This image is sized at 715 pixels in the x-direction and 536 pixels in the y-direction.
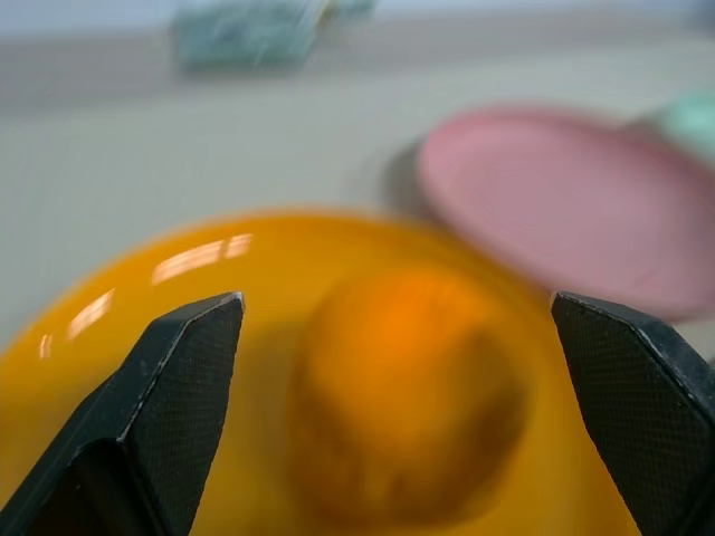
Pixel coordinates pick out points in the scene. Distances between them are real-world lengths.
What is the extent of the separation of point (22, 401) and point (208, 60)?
0.352 meters

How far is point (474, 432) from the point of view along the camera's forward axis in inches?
4.01

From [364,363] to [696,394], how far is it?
6.3 cm

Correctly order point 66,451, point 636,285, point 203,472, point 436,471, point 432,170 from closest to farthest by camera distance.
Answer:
point 66,451
point 203,472
point 436,471
point 636,285
point 432,170

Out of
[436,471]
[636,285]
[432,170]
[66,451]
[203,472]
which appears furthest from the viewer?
[432,170]

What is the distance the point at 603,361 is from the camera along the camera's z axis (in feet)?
0.266

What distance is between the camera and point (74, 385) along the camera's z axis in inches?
5.68

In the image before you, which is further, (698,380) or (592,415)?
(592,415)

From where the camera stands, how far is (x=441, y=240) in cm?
20.9

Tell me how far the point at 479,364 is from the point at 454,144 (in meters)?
0.222

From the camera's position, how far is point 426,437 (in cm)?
9.8

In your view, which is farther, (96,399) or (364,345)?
(364,345)

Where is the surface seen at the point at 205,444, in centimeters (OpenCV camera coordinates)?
(-2.7, 3.1, 7.8)

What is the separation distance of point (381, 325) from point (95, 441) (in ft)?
0.221

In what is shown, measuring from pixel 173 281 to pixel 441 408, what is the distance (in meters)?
0.127

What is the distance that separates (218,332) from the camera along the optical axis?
0.287 feet

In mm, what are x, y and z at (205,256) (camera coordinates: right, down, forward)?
(-67, -6, 192)

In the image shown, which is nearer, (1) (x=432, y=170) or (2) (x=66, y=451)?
(2) (x=66, y=451)

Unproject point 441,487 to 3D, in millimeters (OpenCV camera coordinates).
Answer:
(19, 50, 100)

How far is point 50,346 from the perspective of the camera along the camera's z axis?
148 mm

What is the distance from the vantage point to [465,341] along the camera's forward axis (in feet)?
0.361

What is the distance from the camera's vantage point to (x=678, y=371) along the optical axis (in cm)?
6.4

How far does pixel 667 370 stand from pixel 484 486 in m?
0.056
